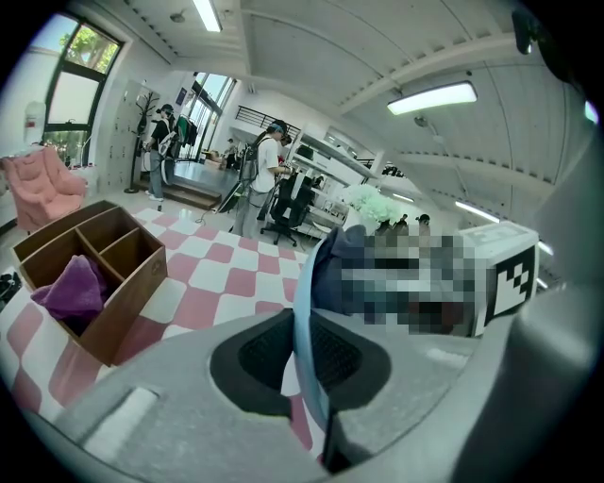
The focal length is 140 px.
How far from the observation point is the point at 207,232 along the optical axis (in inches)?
15.78

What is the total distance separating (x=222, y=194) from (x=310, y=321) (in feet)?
10.914

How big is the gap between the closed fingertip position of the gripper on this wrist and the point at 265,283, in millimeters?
238

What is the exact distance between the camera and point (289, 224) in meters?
2.147

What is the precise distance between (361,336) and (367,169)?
3178 mm

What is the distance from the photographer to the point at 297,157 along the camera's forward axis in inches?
84.69

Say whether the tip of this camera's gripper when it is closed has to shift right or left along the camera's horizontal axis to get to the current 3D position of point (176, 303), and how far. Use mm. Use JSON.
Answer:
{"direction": "left", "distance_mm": 211}

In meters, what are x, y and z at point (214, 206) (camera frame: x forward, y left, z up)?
(2.443, 1.558, 0.639)

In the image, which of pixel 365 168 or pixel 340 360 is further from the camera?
pixel 365 168

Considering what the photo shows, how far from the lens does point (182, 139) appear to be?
2.672 m

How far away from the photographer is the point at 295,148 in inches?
83.59

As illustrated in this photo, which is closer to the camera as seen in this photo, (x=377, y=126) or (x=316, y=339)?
(x=316, y=339)

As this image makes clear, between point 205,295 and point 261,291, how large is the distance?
0.386 feet

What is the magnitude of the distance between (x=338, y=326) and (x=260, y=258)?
1.177 feet

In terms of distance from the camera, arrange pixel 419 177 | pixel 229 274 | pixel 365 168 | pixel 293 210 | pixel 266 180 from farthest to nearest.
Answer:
pixel 419 177
pixel 365 168
pixel 293 210
pixel 266 180
pixel 229 274

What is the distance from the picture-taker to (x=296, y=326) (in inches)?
3.76

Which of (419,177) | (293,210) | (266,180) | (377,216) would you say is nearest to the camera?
(377,216)

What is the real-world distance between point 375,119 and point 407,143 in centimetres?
89.2

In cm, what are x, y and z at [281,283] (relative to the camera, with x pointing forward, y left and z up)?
(35.1, 4.0, -11.0)

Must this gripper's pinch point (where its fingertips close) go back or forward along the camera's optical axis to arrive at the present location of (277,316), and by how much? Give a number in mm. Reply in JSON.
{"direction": "back", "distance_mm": 20}

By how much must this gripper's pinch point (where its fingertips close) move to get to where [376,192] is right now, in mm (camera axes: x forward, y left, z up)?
(140, -144, 145)

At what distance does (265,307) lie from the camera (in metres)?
0.267

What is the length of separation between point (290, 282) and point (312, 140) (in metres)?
2.515

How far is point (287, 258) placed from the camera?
466 millimetres

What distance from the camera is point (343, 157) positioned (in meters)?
2.361

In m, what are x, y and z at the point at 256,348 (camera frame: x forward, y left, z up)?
(0.063, 0.022, -0.057)

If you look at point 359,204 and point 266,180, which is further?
point 266,180
